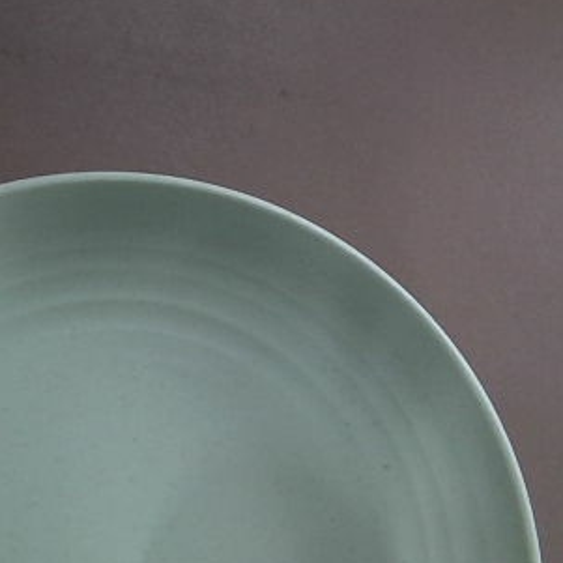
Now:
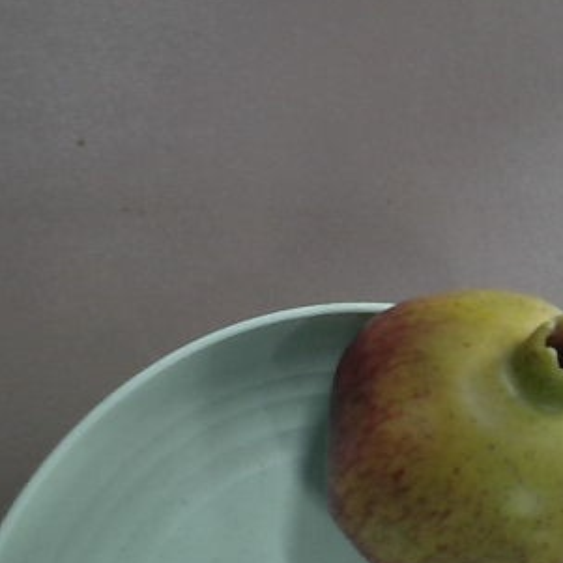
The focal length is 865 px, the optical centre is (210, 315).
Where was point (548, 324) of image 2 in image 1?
moved
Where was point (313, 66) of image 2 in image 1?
out of view
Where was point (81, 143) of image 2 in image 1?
out of view
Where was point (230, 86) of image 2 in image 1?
out of view
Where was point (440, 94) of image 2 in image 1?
out of view
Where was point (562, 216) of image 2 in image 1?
[470, 142]
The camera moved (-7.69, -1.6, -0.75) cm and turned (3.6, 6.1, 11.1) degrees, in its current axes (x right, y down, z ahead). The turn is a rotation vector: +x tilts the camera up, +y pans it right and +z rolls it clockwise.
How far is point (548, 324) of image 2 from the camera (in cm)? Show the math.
In image 1: it moved, so can't triangulate
Depth ≈ 19.8 cm
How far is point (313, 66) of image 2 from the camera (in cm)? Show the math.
In image 1: out of view, so can't triangulate
Depth ≈ 28.9 cm
